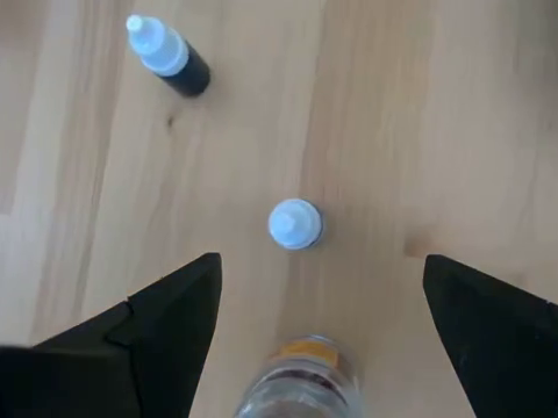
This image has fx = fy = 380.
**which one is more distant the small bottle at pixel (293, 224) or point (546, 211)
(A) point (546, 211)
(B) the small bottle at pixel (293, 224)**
A

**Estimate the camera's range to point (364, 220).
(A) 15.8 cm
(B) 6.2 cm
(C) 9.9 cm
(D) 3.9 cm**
A

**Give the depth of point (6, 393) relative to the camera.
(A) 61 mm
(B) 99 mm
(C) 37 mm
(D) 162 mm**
C

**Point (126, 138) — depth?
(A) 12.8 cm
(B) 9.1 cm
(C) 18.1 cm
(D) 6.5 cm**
C

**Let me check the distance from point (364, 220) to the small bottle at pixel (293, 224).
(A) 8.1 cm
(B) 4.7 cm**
B

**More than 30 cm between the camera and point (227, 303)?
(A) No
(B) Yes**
A

